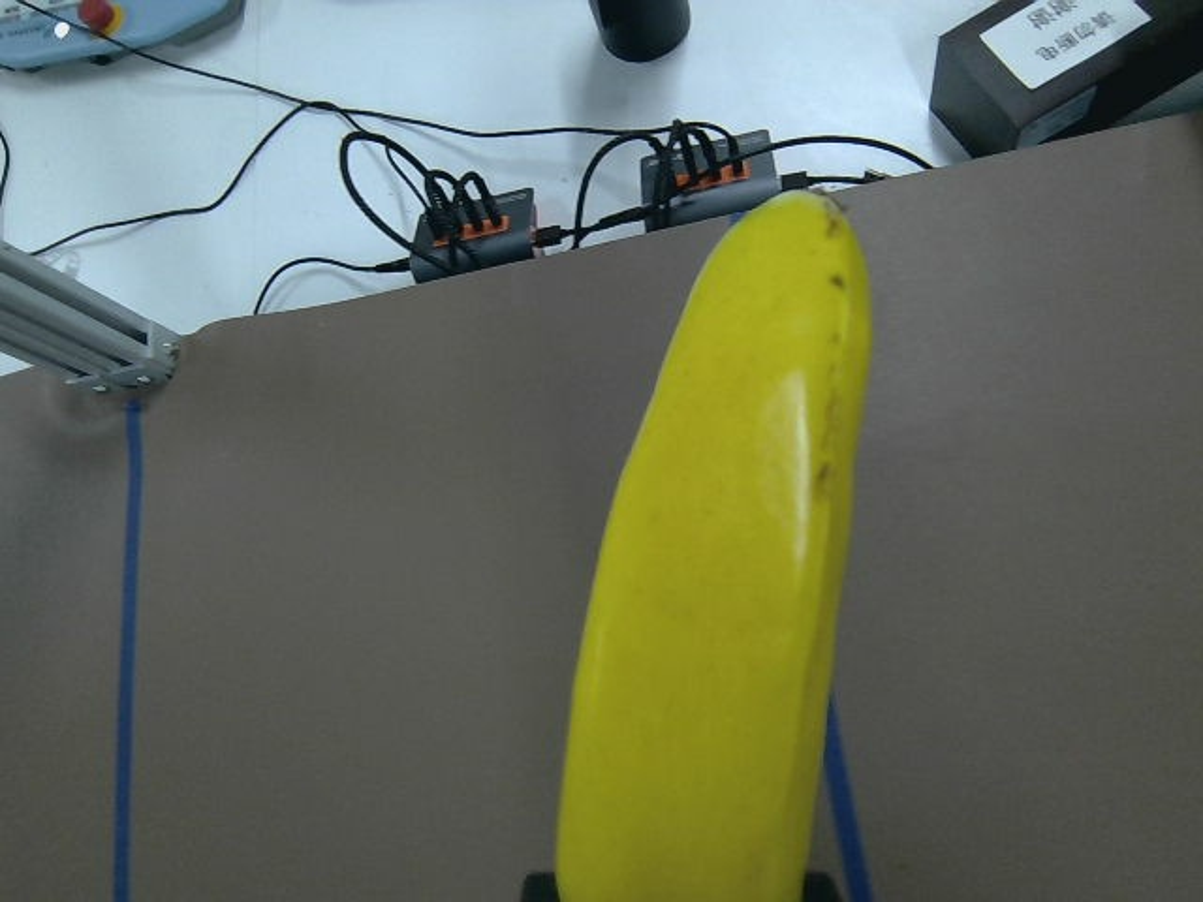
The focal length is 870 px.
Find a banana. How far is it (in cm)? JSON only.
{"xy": [707, 647], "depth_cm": 11.7}
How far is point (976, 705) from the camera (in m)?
0.40
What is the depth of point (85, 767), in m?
0.51
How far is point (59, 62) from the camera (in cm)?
82.8
